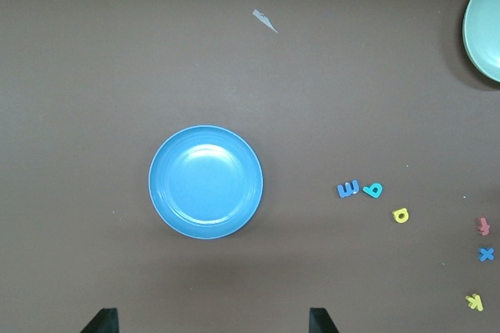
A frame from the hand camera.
fingertip-to-blue plate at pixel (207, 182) distance: 41.9 cm
